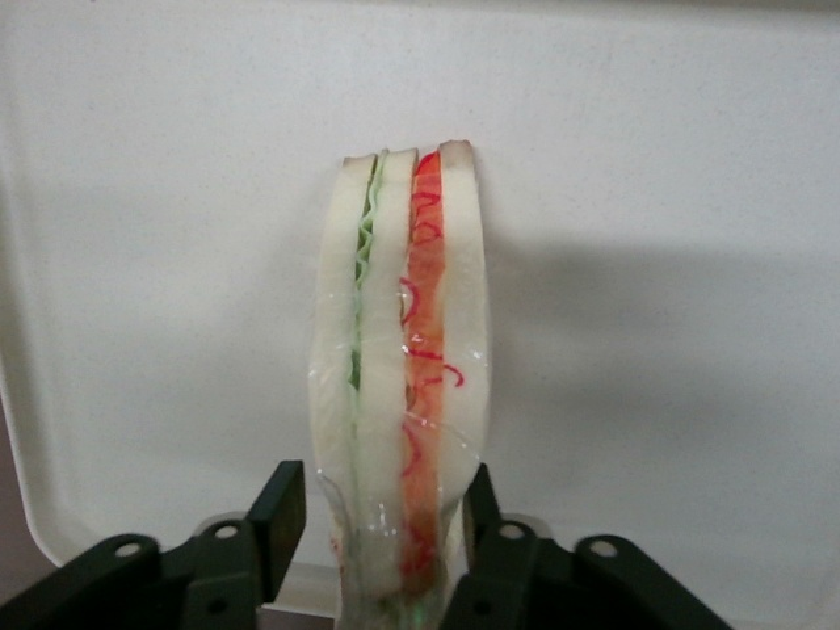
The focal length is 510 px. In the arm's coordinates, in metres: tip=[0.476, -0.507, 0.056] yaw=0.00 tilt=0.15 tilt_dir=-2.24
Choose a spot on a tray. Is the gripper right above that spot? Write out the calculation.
Tray: pixel (654, 138)
Going straight down, the gripper lands at: (385, 484)
Offset right in the picture: about 0.089 m
Offset up in the picture: about 0.106 m
Picture right, in the arm's axes = (cos(yaw), sin(yaw)) = (cos(0.00), sin(0.00)) = (1.000, 0.000)
Picture up, in the arm's axes = (-sin(yaw), cos(yaw)) = (0.000, 1.000)
Move = offset right * picture right + offset up * picture up = 0.089 * (1.000, 0.000) + 0.106 * (0.000, 1.000) = (0.089, 0.106) m
Goal = tip + move = (0.476, -0.507) + (0.089, 0.106) = (0.565, -0.401) m
Distance to move = sqrt(0.089^2 + 0.106^2) = 0.138 m
Lined up (within 0.02 m)? 0.138 >= 0.02, so no
